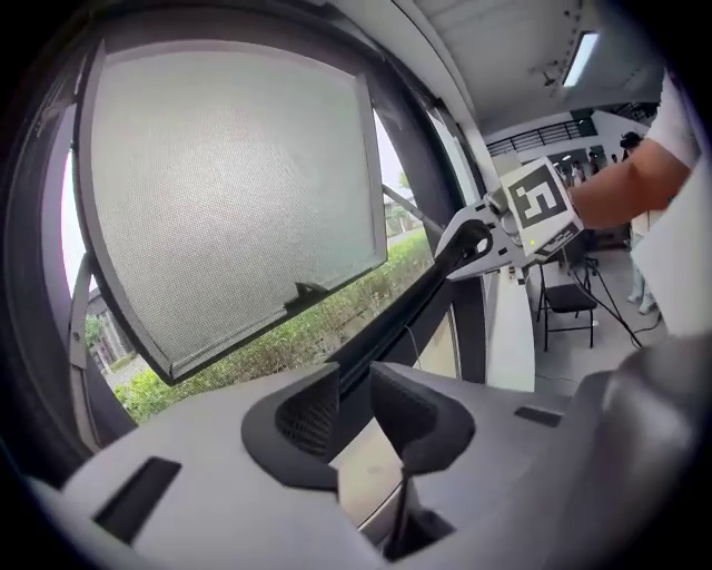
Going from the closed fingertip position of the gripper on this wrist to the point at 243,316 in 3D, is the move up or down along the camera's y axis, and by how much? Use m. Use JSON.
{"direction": "down", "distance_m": 0.030}

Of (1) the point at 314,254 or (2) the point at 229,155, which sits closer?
(2) the point at 229,155

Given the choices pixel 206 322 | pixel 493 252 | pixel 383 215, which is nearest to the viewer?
pixel 493 252

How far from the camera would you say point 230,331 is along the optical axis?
35.4 cm

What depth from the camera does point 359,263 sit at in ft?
2.11

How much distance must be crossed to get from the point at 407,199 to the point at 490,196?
0.46m

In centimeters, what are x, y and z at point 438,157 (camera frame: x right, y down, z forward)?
(26.8, -39.9, 42.4)

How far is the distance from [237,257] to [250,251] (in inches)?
1.38

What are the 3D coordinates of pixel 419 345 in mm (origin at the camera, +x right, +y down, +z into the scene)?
(116, 110, 274)

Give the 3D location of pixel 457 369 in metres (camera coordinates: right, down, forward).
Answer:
(0.517, 0.427, 0.706)

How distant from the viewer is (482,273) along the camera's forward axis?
7.59 inches

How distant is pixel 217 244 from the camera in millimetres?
300

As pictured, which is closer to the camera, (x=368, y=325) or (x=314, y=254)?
(x=368, y=325)

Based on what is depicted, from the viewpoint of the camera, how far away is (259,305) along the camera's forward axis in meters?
0.40

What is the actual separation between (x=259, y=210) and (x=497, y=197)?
1.458ft

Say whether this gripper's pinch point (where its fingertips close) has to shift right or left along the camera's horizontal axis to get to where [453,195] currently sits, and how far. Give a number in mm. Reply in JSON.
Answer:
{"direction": "right", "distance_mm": 308}

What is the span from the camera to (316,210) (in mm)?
464

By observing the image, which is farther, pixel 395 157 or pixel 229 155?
pixel 395 157

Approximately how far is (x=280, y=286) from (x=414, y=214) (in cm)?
49.8

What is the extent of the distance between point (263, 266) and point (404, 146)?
595 millimetres

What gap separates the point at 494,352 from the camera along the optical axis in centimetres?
79.2

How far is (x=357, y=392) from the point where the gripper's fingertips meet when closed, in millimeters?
84

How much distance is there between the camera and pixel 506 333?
0.86m

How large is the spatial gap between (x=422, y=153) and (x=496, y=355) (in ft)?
3.58

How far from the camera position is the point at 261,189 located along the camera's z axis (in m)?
0.34

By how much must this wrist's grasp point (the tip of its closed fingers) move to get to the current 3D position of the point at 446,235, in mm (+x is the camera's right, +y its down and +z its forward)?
(135, -128, 125)

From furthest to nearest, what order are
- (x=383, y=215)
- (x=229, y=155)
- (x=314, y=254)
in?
1. (x=383, y=215)
2. (x=314, y=254)
3. (x=229, y=155)
